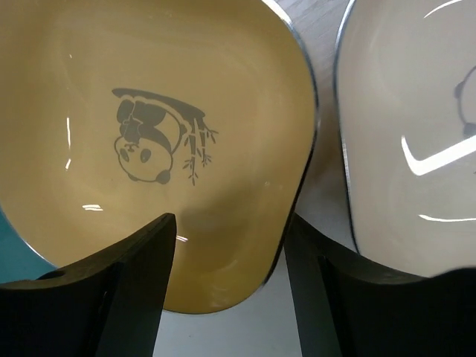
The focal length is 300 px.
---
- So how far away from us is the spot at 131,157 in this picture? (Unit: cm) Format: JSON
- {"answer_cm": 15.9}
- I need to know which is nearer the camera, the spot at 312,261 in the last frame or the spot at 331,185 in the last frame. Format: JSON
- {"answer": "spot at 312,261 in the last frame"}
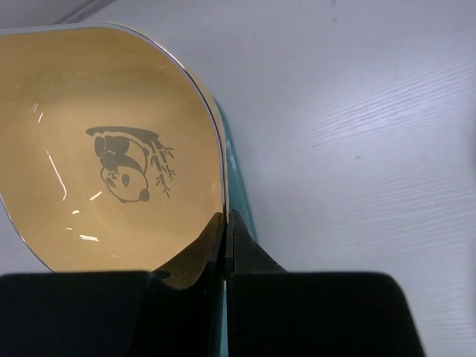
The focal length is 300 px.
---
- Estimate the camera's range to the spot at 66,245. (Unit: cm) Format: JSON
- {"answer_cm": 19.1}
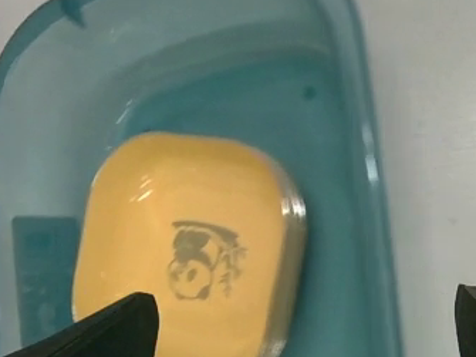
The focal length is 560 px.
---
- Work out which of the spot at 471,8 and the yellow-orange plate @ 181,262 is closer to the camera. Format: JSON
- {"answer": "spot at 471,8"}
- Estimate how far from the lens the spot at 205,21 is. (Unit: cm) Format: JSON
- {"answer_cm": 35.7}
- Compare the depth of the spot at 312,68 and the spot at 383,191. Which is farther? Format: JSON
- {"answer": "spot at 312,68"}
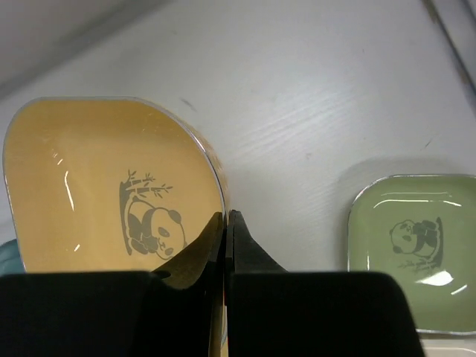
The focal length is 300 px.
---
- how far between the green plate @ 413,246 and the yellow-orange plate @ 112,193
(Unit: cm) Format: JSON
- {"answer_cm": 28.6}
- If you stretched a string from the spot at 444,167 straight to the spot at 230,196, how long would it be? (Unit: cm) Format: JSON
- {"answer_cm": 22.1}
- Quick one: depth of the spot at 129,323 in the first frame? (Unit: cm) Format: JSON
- {"answer_cm": 8.4}
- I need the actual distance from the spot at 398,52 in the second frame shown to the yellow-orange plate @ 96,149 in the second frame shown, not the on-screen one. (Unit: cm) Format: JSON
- {"answer_cm": 29.8}
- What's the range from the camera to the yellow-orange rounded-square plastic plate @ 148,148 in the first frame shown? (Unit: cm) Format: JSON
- {"answer_cm": 15.5}
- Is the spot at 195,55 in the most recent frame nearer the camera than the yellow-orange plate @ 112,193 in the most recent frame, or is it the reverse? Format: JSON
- {"answer": "yellow-orange plate @ 112,193 in the most recent frame"}
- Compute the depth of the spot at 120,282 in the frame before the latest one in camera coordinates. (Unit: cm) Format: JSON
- {"answer_cm": 36.9}
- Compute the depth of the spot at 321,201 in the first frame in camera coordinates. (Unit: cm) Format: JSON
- {"answer_cm": 14.5}
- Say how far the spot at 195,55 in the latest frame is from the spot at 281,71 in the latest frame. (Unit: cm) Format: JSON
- {"answer_cm": 10.2}
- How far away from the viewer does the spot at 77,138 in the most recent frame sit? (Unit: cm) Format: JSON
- {"answer_cm": 18.3}
